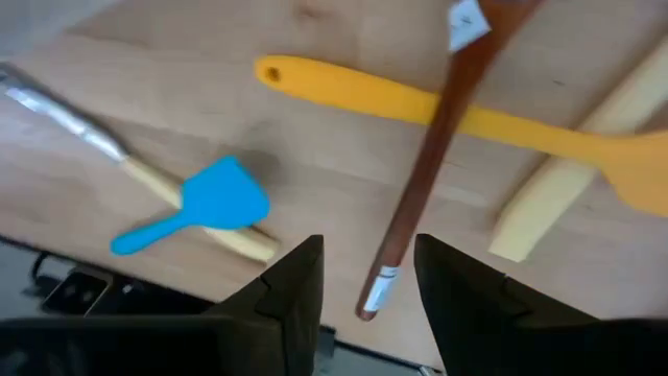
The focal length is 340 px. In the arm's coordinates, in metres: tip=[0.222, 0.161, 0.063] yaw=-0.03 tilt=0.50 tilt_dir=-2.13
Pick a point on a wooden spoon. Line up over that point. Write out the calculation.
Wooden spoon: pixel (438, 146)
Going straight down, the gripper lands at: (395, 138)
Offset right in the image ≈ 0.018 m
Offset up in the image ≈ 0.011 m, after correcting for the viewing angle (in raw pixels, the point is below the landing spot)
Image right, in the arm's axes = (cos(yaw), sin(yaw)) = (cos(-0.03), sin(-0.03)) = (1.000, -0.030)
Image up, in the arm's axes = (-sin(yaw), cos(yaw)) = (0.030, 1.000)
Move = offset right × image right + offset up × image up = 0.018 × (1.000, -0.030) + 0.011 × (0.030, 1.000) = (0.018, 0.010) m
Target = tip + move = (0.222, 0.161) + (0.018, 0.010) = (0.240, 0.171) m
Distance to move = √(0.018² + 0.010²) = 0.021 m
Lined up already (within 0.02 m)? 0.021 ≥ 0.02, so no
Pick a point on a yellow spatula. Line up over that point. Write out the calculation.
Yellow spatula: pixel (419, 99)
Going straight down, the gripper lands at: (395, 138)
Offset right in the image ≈ 0.007 m
Offset up in the image ≈ 0.025 m
Image right, in the arm's axes = (cos(yaw), sin(yaw)) = (cos(-0.03), sin(-0.03)) = (1.000, -0.030)
Image up, in the arm's axes = (-sin(yaw), cos(yaw)) = (0.030, 1.000)
Move = offset right × image right + offset up × image up = 0.007 × (1.000, -0.030) + 0.025 × (0.030, 1.000) = (0.008, 0.025) m
Target = tip + move = (0.222, 0.161) + (0.008, 0.025) = (0.230, 0.186) m
Distance to move = √(0.008² + 0.025²) = 0.026 m
Lined up already (within 0.02 m)? 0.026 ≥ 0.02, so no
